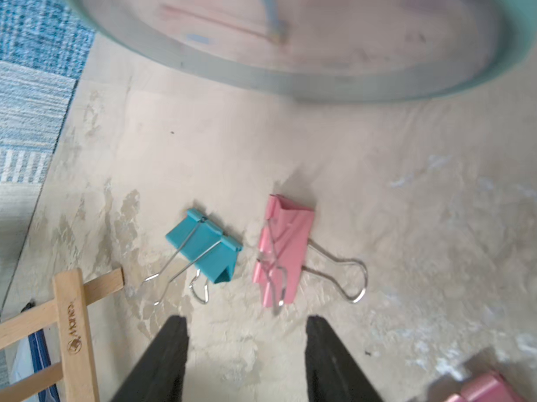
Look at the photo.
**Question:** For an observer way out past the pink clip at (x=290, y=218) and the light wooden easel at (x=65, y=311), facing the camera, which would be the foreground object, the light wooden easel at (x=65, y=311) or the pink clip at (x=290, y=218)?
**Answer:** The light wooden easel

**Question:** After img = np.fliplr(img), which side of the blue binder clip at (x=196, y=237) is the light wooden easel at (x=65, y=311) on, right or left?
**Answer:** Right

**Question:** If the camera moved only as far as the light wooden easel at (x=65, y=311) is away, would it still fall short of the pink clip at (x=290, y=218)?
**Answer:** No

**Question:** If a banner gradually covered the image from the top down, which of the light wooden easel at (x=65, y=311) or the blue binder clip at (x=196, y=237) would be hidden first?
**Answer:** The blue binder clip

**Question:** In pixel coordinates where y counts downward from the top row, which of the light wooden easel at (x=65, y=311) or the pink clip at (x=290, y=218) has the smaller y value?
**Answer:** The pink clip

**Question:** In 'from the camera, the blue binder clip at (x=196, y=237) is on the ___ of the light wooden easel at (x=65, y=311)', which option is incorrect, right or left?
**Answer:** Left

